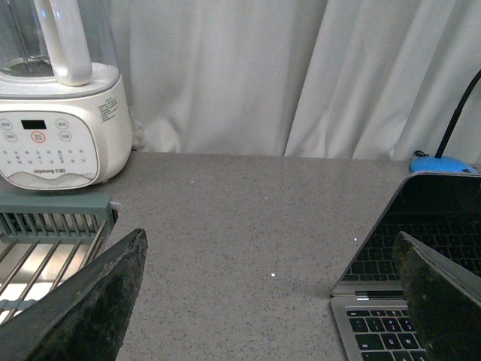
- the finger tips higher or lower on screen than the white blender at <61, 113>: Lower.
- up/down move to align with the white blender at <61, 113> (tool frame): Down 0.056m.
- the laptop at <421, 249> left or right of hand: Right.
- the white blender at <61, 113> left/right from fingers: Left 0.264m.
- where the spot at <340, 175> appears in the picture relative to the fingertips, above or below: Above.
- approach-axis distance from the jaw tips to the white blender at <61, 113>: 0.337m.
